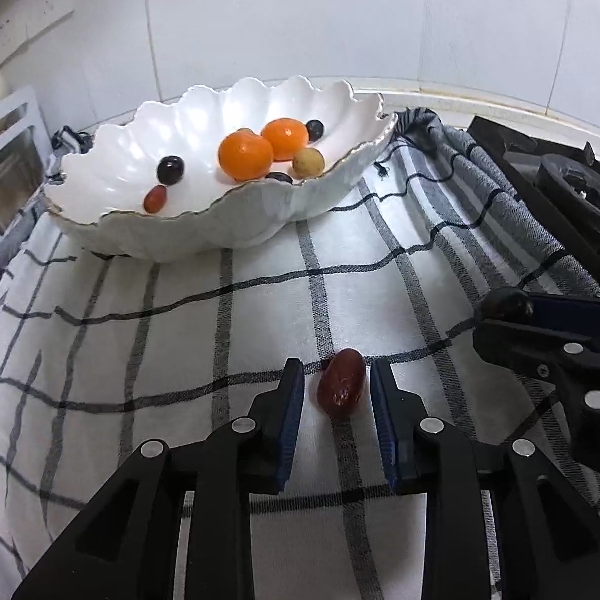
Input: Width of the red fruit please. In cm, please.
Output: ~1.9 centimetres.
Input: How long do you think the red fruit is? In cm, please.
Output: ~3.2 centimetres.
